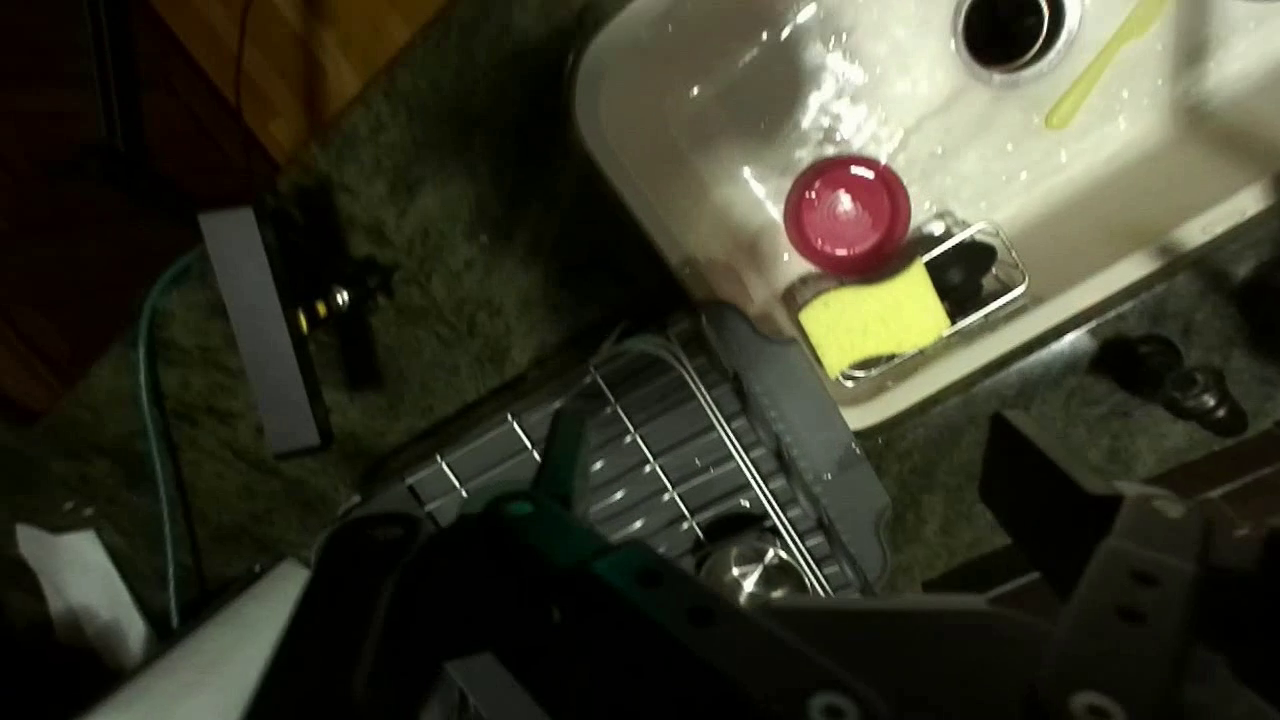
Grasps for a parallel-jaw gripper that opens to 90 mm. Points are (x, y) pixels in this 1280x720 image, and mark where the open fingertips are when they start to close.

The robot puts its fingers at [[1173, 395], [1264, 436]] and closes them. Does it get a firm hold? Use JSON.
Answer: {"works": false, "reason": "finger_hits_object"}

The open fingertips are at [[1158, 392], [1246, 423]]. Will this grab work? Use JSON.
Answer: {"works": false, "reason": "finger_hits_object"}

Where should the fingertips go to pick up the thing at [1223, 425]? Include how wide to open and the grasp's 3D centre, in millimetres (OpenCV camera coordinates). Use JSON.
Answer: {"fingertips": [[1163, 428], [1243, 383]], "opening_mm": 51, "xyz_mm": [355, 28, 468]}

